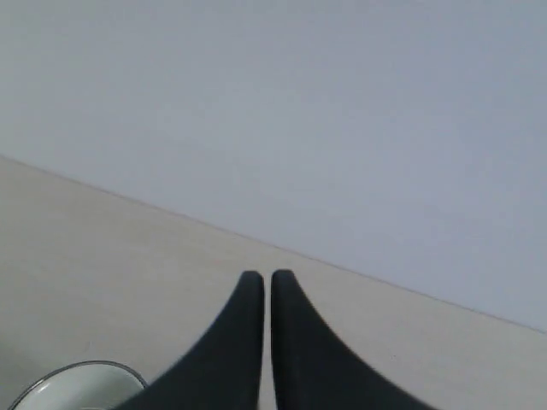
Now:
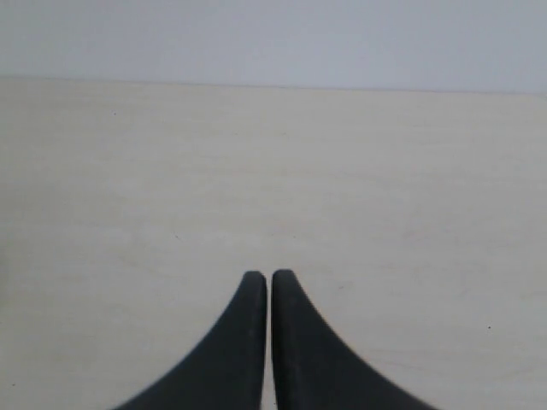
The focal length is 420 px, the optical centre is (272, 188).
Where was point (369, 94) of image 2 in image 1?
[494, 325]
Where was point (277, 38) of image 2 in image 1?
[412, 254]
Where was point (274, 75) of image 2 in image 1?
[402, 280]
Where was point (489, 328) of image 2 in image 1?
out of view
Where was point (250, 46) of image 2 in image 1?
[385, 253]
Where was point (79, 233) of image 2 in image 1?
out of view
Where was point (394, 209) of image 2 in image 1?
out of view
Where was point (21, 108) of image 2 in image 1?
[189, 263]
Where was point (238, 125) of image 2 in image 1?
[360, 336]
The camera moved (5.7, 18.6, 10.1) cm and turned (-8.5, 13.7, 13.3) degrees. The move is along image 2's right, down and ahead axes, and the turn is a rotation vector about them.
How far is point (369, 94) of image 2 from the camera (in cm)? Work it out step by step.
In image 1: (494, 325)
Lens distortion: small
Corrected for the turn = (494, 325) rotated by (8.5, -13.7, -13.3) degrees = (390, 213)
Parallax in y = 213 − 94 = 119 px
Pixels from centre = 213 − 188 = 25 px
Depth = (focal length × move down − pixels from centre × move ahead) ÷ parallax = (420 × 18.6 − 25 × 10.1) ÷ 119 = (7812 − 252.5) ÷ 119 = 7559.5 ÷ 119 = 63.5 cm
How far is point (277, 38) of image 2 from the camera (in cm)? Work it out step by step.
In image 1: (412, 254)
Lens distortion: small
Corrected for the turn = (412, 254) rotated by (8.5, -13.7, -13.3) degrees = (310, 169)
Parallax in y = 169 − 38 = 131 px
Pixels from centre = 169 − 188 = -19 px
Depth = (focal length × move down − pixels from centre × move ahead) ÷ parallax = (420 × 18.6 − (-19) × 10.1) ÷ 131 = (7812 − (-191.9)) ÷ 131 = 8003.9 ÷ 131 = 61.1 cm
